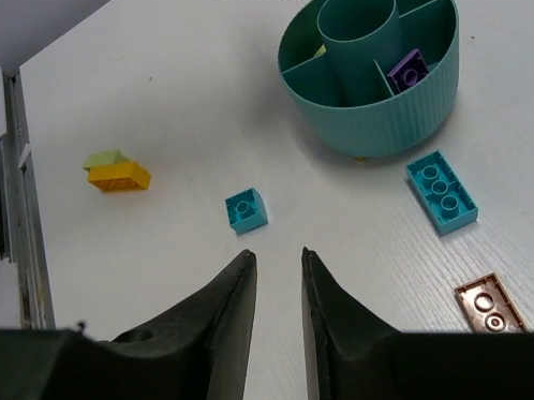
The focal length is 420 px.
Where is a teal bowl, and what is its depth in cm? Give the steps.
Pixel: (350, 19)
Opposite edges: (296, 104), (458, 23)
Size in the image = sqrt((458 - 296)^2 + (104 - 23)^2) = 181 px
Actual size ≈ 14.0 cm
Distance from the camera = focal length * actual size / size in the image = 420 * 14.0 / 181 = 32.5 cm
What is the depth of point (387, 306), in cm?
33.9
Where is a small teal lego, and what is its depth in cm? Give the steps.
Pixel: (444, 198)
Opposite edges: (422, 159), (461, 227)
Size in the image = sqrt((461 - 422)^2 + (227 - 159)^2) = 78 px
Actual size ≈ 6.8 cm
Distance from the camera = focal length * actual size / size in the image = 420 * 6.8 / 78 = 36.6 cm
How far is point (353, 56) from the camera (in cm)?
32.2
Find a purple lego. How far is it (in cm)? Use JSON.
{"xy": [411, 70], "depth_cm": 33.4}
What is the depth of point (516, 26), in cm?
40.8
